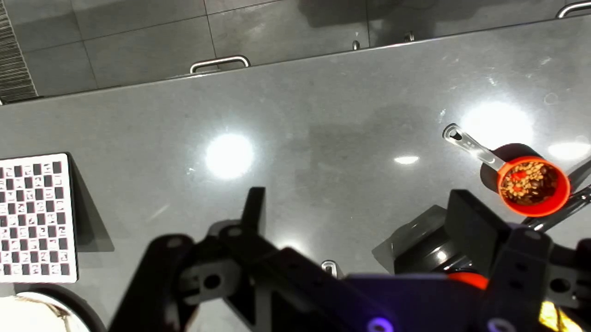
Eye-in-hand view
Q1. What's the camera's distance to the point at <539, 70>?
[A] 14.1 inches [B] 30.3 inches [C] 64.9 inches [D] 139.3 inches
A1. [A] 14.1 inches

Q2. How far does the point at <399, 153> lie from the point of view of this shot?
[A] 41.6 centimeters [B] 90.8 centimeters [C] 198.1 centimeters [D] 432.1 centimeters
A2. [A] 41.6 centimeters

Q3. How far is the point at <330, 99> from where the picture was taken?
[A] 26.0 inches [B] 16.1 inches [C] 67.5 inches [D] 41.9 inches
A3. [B] 16.1 inches

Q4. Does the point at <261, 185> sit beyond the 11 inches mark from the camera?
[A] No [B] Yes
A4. [B] Yes

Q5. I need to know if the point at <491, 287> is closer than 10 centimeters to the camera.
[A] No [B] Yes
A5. [B] Yes

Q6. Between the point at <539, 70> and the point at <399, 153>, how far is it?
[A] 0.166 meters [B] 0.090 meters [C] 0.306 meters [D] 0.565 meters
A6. [A] 0.166 meters

